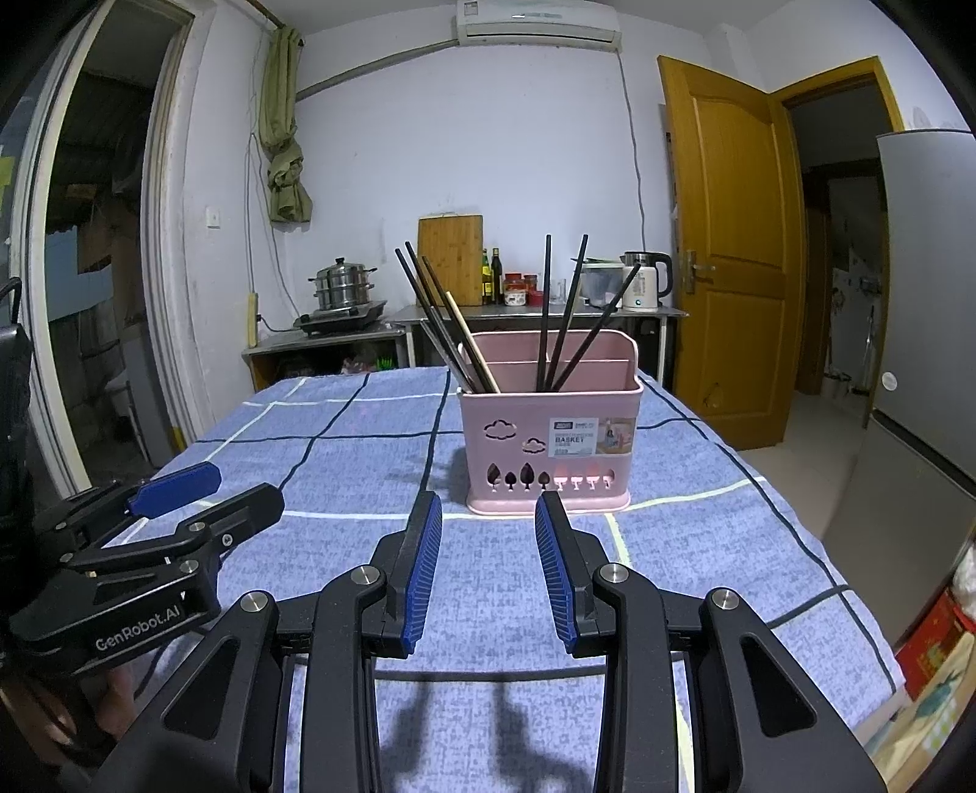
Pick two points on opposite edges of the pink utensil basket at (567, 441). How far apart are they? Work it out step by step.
Real size ~ 13.7 cm
Edge pixels: (463, 423), (636, 421)
Apparent size = sqrt((636 - 463)**2 + (423 - 421)**2) = 173 px
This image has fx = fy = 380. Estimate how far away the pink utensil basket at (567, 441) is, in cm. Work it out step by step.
Depth = focal length * real size / apparent size = 380 * 13.7 / 173 = 30.1 cm
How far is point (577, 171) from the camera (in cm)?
150.7
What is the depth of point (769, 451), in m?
1.601
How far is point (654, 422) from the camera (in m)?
0.454
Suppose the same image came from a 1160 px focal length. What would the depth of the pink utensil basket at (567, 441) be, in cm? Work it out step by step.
Depth = focal length * real size / apparent size = 1160 * 13.7 / 173 = 91.9 cm
